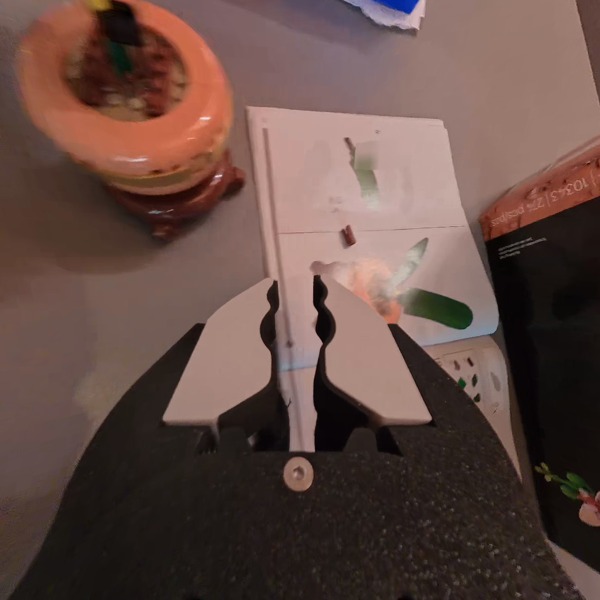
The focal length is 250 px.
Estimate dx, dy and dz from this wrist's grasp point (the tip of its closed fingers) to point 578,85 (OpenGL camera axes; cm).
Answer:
(31.5, 23.1, -14.0)

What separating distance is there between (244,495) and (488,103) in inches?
14.31

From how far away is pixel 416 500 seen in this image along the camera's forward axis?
4.6 cm

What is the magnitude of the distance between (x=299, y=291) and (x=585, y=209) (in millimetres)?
187

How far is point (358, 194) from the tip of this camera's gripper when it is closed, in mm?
106

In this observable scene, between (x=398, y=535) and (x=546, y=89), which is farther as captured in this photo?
(x=546, y=89)

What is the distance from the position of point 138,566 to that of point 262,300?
0.079 metres

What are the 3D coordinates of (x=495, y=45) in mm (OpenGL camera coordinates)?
(204, 266, -263)

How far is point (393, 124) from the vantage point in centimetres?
22.0

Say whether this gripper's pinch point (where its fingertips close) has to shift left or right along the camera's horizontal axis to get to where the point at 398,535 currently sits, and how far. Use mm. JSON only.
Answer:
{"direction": "right", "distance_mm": 18}

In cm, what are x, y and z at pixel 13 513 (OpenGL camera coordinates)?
(-14.8, -11.0, -13.0)

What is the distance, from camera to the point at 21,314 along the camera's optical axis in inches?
5.63

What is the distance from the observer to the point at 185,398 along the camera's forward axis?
6.7 centimetres

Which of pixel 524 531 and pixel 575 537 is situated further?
pixel 575 537

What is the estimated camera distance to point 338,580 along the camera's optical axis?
0.038m

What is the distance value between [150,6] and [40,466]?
232 mm

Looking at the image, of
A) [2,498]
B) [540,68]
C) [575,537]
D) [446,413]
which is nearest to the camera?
[446,413]

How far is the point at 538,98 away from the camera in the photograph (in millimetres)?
265

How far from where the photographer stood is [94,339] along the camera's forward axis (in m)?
0.149

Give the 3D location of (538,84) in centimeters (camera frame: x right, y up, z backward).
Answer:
(25.5, 23.0, -26.9)

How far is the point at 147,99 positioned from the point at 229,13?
0.175m

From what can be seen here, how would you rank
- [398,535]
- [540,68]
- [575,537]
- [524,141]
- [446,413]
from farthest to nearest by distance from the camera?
[540,68]
[524,141]
[575,537]
[446,413]
[398,535]

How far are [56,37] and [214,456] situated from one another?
0.163 meters

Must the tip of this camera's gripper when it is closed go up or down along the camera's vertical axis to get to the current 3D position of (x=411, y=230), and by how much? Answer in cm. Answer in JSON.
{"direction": "up", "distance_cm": 4.6}

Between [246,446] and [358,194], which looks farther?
[358,194]

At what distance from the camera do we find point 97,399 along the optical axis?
0.145 metres

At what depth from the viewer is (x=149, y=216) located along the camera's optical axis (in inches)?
5.73
